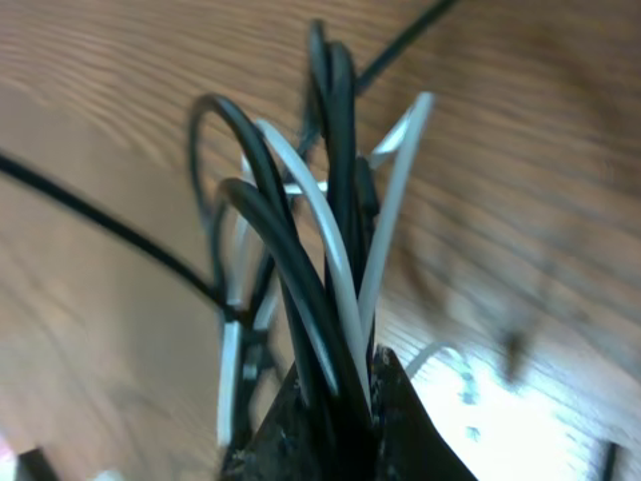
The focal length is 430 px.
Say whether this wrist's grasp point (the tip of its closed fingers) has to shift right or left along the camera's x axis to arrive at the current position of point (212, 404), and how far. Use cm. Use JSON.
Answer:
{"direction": "left", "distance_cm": 7.9}

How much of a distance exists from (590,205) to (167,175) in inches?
11.06

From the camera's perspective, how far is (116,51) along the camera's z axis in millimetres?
373

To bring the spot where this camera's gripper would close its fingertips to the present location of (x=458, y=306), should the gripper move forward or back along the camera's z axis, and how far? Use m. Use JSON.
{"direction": "forward", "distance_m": 0.100}

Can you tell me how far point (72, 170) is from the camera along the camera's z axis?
434 mm

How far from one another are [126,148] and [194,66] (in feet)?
0.350

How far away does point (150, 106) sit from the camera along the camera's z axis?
1.128 feet

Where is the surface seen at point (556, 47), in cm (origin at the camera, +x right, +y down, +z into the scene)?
(9.3, -7.6, 16.5)

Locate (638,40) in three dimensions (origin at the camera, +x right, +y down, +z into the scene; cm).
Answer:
(11.4, -7.1, 14.9)

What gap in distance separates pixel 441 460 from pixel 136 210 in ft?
1.161

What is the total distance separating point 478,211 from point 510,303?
42 mm

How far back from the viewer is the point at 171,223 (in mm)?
332

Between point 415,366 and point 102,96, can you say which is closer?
point 415,366

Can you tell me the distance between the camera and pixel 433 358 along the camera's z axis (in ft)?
0.666

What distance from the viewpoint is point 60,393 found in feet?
1.553

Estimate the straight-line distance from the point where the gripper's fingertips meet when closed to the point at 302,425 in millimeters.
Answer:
31

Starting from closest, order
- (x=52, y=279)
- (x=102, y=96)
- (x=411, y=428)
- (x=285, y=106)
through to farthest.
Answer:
(x=411, y=428) → (x=285, y=106) → (x=102, y=96) → (x=52, y=279)

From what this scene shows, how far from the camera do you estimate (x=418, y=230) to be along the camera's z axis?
20.5cm

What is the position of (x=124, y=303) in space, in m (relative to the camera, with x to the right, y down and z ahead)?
(-0.168, 0.055, 0.381)

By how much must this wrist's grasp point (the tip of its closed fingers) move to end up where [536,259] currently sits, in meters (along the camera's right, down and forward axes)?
(0.084, -0.027, 0.078)

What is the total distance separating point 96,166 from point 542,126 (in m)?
0.375

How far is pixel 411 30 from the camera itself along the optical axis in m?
0.204

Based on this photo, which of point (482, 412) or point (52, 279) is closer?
point (482, 412)

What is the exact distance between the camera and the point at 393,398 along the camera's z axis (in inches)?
2.79

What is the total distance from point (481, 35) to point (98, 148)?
34.6 cm

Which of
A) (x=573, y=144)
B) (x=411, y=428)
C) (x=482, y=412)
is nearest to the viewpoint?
(x=411, y=428)

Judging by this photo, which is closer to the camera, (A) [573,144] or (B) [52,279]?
(A) [573,144]
